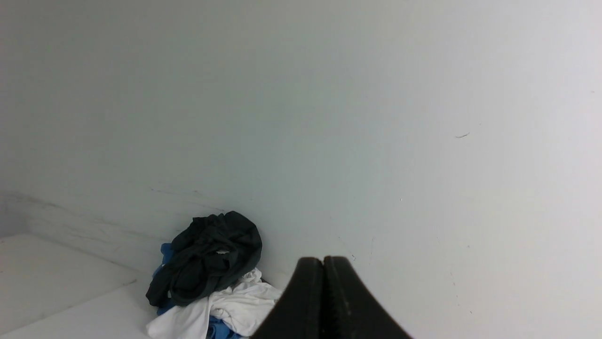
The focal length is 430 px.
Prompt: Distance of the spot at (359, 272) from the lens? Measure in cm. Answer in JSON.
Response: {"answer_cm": 89.0}

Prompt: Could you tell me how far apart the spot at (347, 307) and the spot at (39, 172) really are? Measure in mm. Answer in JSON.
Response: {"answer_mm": 1576}

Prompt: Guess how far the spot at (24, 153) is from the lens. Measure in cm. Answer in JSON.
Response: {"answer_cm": 141.7}

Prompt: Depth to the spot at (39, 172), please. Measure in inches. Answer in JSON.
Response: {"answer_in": 54.7}

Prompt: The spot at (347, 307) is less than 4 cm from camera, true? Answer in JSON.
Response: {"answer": false}

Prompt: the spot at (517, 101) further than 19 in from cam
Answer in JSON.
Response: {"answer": true}

